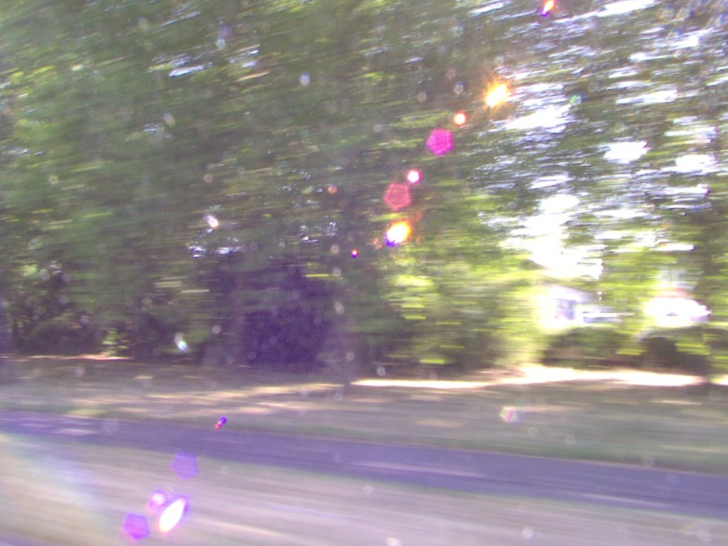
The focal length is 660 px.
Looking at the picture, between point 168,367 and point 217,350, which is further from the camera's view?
point 217,350

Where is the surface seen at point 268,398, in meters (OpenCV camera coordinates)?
(-2.28, 2.87, 15.31)

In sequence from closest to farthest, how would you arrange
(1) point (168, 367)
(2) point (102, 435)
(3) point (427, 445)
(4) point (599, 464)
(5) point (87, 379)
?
(4) point (599, 464) → (3) point (427, 445) → (2) point (102, 435) → (5) point (87, 379) → (1) point (168, 367)

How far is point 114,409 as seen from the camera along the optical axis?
13.0 m

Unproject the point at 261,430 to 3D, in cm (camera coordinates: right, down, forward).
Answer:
(-167, 246, 1043)

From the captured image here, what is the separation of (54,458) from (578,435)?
7545mm

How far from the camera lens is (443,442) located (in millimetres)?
9495

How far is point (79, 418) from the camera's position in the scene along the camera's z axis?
11.9 m

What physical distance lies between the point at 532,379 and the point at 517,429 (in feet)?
40.7

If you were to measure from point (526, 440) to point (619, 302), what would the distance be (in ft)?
49.0

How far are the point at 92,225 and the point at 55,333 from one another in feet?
120

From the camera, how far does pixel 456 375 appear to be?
23.5 meters

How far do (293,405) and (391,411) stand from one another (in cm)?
228

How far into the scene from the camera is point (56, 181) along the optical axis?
13.6 metres

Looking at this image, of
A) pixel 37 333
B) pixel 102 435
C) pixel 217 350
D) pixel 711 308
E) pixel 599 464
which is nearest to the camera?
pixel 599 464

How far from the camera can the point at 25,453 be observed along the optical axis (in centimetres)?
752

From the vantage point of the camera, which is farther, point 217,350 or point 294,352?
point 217,350

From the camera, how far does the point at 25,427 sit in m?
10.8

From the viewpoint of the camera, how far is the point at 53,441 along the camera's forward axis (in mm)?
8747

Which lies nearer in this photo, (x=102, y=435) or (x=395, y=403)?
(x=102, y=435)

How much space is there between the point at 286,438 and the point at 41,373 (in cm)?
2002

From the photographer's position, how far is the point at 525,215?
12.9 m

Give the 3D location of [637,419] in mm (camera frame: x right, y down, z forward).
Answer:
(4791, 2530, 12171)
